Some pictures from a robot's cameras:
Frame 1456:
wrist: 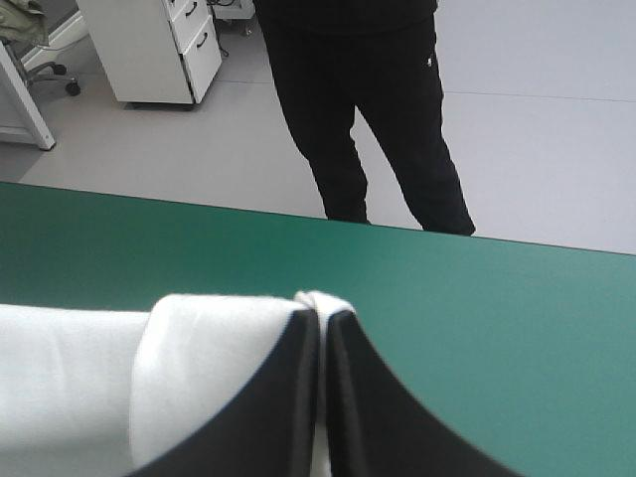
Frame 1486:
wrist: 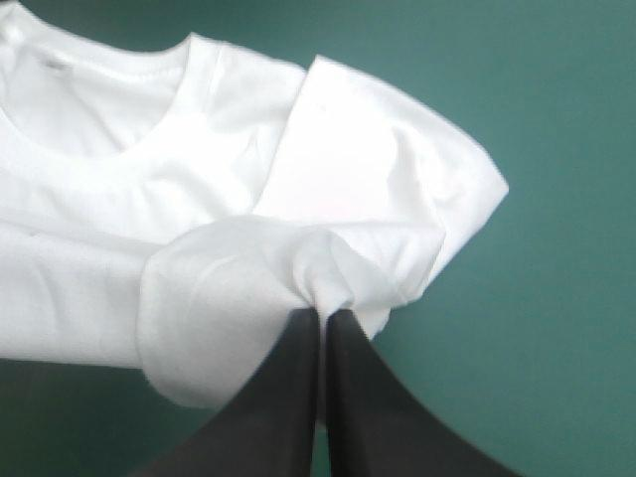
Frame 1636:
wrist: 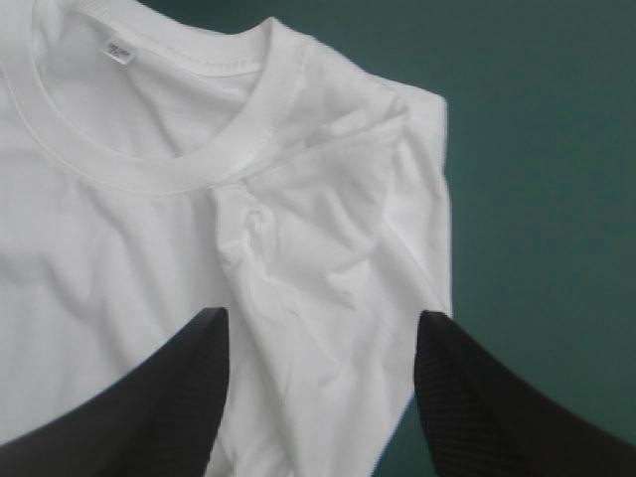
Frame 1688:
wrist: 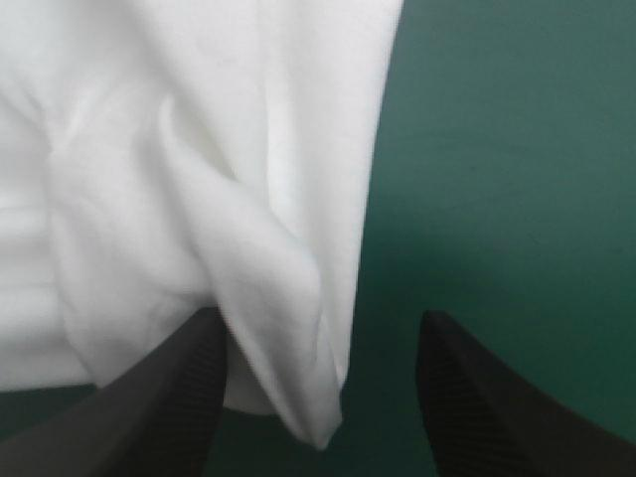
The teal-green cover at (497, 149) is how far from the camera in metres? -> Estimated at 0.140 metres.
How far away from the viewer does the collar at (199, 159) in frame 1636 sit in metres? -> It's roughly 0.285 metres from the lens.
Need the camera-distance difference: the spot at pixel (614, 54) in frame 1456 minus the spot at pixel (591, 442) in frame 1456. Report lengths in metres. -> 1.841 metres farther.
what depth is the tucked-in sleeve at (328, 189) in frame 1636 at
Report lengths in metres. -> Its depth is about 0.289 metres.
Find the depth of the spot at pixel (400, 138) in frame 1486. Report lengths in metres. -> That's 0.294 metres.
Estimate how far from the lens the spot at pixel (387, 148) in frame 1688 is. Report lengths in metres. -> Roughly 0.139 metres from the viewpoint.
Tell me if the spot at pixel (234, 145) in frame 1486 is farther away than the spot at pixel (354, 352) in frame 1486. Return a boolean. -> true
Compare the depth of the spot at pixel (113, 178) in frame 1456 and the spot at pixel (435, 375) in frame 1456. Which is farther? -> Farther: the spot at pixel (113, 178) in frame 1456
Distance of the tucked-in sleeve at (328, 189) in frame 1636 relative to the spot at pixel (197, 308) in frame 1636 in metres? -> I'd say 0.103 metres.
